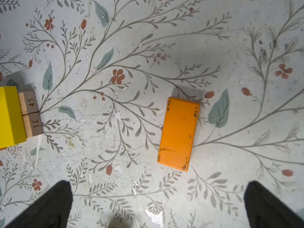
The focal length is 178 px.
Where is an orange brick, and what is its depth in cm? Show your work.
Pixel: (178, 133)
Edges: (171, 167), (184, 100)
Size in pixels = √((184 − 171)² + (167 − 100)²) = 68 px
Real size ≈ 5.8 cm
Depth = focal length × real size / size in pixels = 178 × 5.8 / 68 = 15.2 cm
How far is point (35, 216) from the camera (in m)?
0.068
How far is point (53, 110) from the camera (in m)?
0.210
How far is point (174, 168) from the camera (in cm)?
16.0
